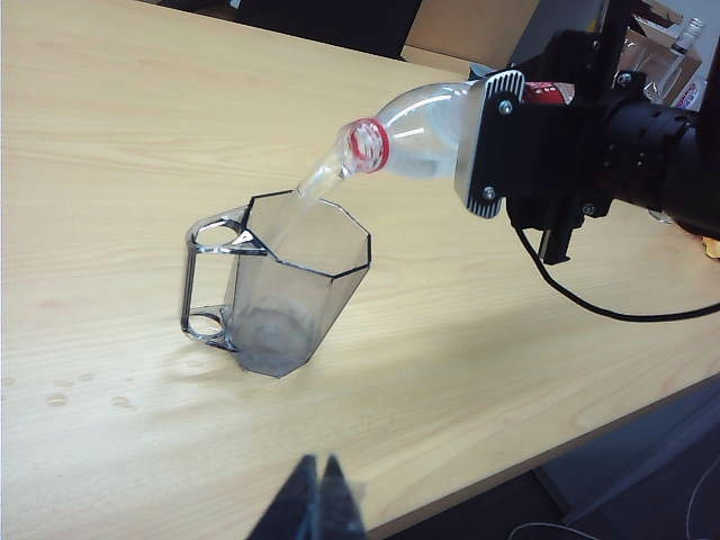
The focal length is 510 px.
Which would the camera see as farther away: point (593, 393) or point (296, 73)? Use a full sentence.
Checking point (593, 393) against point (296, 73), the farther from the camera turns out to be point (296, 73).
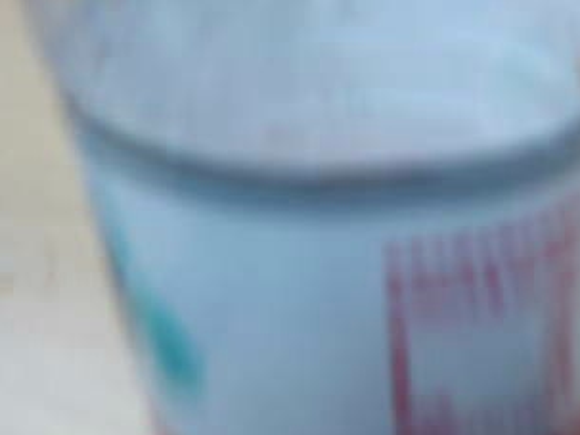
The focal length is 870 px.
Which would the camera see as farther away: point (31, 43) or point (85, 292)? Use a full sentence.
Checking point (31, 43) against point (85, 292), the farther from the camera turns out to be point (31, 43).
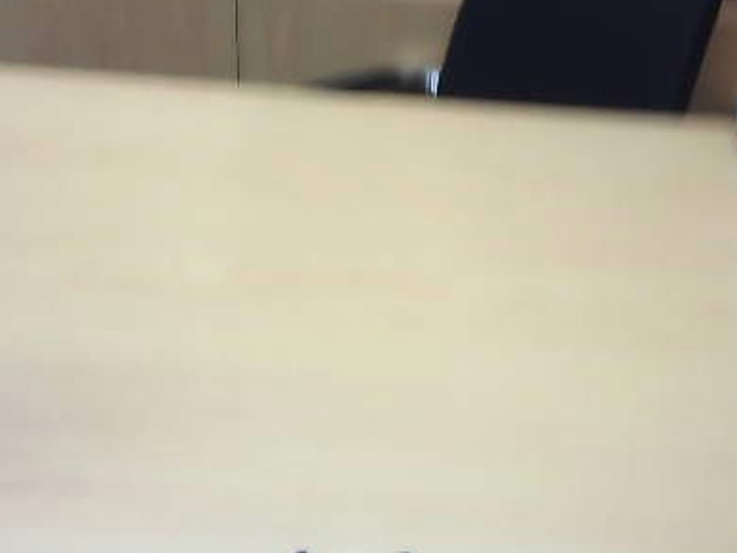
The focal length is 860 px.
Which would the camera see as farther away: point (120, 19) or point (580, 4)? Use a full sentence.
Checking point (120, 19) against point (580, 4), the farther from the camera turns out to be point (120, 19).
